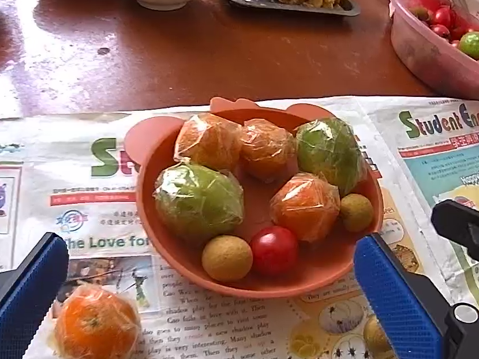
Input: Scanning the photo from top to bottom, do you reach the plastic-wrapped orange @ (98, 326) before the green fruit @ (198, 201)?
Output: no
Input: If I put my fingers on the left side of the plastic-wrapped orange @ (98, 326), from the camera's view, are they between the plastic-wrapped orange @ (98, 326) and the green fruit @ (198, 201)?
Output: no
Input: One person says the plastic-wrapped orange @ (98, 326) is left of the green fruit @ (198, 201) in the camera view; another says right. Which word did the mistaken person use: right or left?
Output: right
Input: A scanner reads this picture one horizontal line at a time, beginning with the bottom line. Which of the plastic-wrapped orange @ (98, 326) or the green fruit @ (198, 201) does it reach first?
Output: the plastic-wrapped orange
